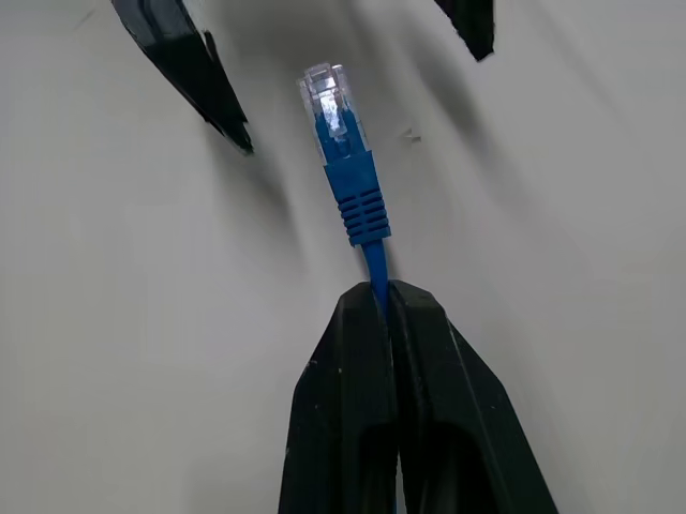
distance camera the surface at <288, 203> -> 5.7 in or so.
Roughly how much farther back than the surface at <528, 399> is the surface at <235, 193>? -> 1.0 in farther.
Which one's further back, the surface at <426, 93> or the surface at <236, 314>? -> The surface at <426, 93> is more distant.
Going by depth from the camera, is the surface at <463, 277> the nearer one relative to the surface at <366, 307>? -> No.
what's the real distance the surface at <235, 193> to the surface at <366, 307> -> The distance is about 3.2 in.
